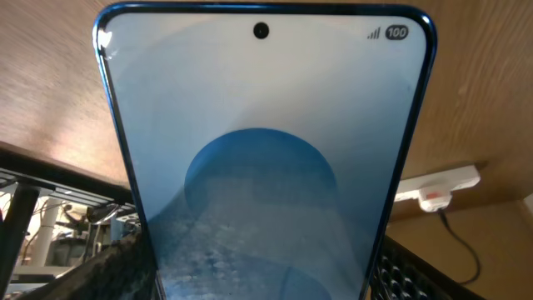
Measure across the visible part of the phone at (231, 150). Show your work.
Physical span ≈ 7.6 cm
Edge pixels: (121, 150), (406, 152)
Span in pixels = √((406 - 121)² + (152 - 150)²) = 285 px
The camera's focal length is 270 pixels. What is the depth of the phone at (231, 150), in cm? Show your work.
Distance = focal length · physical span / span in pixels = 270 · 7.6 / 285 = 7.2 cm
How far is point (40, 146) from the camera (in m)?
0.31
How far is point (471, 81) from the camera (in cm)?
27.4
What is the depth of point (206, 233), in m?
0.09
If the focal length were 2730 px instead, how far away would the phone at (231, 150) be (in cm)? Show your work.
Distance = focal length · physical span / span in pixels = 2730 · 7.6 / 285 = 72.8 cm
